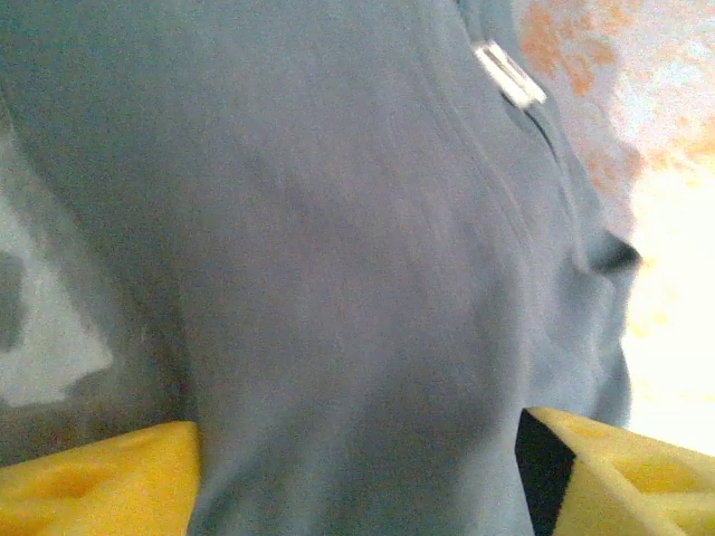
Prompt: Compare pixel (671, 323) with pixel (169, 146): which one is closer to the camera? Tell me briefly.
Response: That's pixel (169, 146).

Prompt: For this image, determine the depth of the t-shirt at (335, 223). Answer in cm. Tell me briefly.
Response: That's 9.8 cm.

Prompt: Estimate how far from the lens pixel (237, 476) is. Answer in cm. Tell me briefly.
Response: Around 9.0 cm.

Prompt: Estimate how far from the lens pixel (661, 135) is. Answer in cm. Tell me briefly.
Response: About 20.2 cm.

